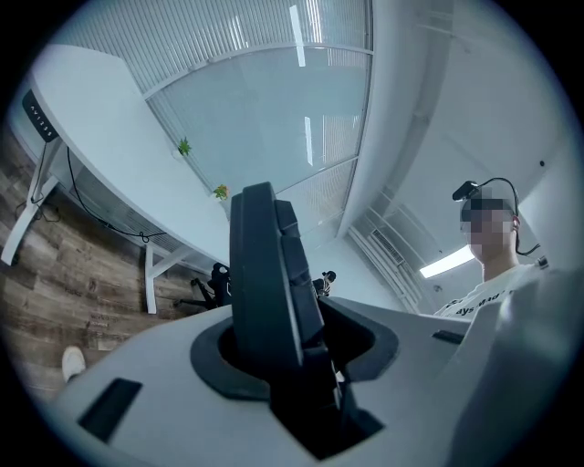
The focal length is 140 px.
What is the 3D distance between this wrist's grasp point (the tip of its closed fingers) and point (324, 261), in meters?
3.151

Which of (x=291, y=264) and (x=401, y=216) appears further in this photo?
(x=401, y=216)

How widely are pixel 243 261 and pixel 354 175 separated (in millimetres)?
1883

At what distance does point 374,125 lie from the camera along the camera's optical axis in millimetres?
1080

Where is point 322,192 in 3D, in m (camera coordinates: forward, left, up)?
(1.610, -0.365, 0.463)

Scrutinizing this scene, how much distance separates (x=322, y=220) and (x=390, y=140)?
4.927 ft

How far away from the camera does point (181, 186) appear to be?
0.501 m

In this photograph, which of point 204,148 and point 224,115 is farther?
point 204,148

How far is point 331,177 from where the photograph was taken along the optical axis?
1.467 m

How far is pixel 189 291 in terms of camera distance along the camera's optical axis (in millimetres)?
1099

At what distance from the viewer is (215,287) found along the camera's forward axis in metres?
1.011

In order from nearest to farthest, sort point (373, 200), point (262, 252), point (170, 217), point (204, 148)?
1. point (262, 252)
2. point (170, 217)
3. point (204, 148)
4. point (373, 200)

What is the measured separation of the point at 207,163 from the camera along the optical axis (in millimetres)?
753

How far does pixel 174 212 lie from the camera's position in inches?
14.80

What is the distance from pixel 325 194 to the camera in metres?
1.667

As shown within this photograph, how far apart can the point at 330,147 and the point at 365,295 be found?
3073 millimetres

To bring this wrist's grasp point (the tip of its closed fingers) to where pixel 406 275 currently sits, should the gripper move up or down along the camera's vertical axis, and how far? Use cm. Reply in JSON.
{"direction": "down", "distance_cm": 87.5}

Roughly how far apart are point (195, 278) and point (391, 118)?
2.767 m

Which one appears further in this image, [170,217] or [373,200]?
[373,200]

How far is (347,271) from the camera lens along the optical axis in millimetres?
3004

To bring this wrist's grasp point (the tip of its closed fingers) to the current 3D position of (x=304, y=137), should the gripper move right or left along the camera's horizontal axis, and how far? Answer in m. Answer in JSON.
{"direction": "right", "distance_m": 0.085}

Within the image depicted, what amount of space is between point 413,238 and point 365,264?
49.60 inches

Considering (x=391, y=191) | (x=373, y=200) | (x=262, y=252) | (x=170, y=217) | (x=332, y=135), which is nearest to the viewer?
(x=262, y=252)

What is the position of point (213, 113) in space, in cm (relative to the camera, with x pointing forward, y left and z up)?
(55.4, 42.8, 64.5)

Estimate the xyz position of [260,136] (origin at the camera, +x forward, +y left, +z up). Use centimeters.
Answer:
(79.5, 21.1, 62.9)

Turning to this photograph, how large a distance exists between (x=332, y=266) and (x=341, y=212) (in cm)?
136.2

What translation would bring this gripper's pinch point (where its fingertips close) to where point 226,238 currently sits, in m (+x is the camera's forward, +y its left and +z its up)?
(0.677, 0.405, 0.008)
